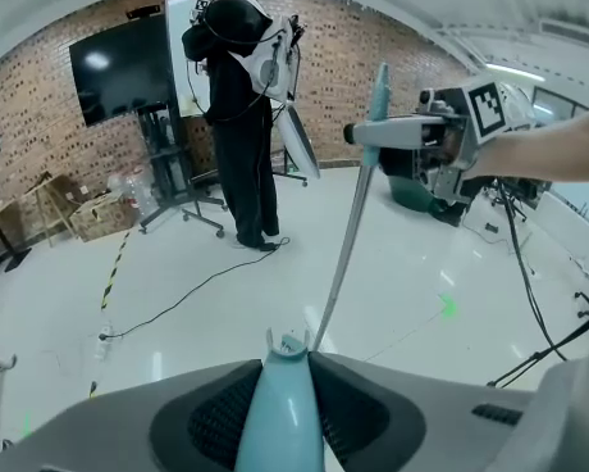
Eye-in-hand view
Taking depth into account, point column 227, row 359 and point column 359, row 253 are 103.0 centimetres apart.
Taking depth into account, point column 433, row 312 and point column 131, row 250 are 212.3 centimetres apart.
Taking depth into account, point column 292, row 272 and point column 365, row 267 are 46.6 centimetres apart.
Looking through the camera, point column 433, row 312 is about 88.6 centimetres away.
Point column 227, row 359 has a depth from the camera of 67.1 centimetres.
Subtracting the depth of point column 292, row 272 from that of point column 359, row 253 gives 17.2 centimetres.
